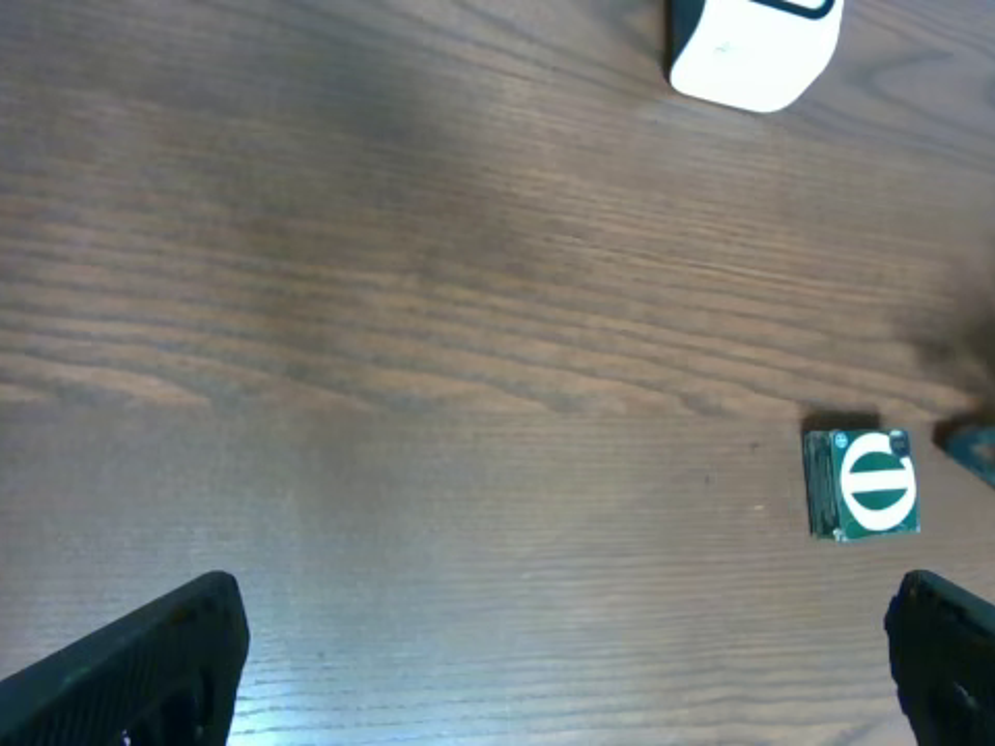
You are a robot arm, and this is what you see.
The side-to-side move that centers the gripper on the small green box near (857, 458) is 17.1 cm right.
Judging by eye, the small green box is 38.7 cm from the camera.
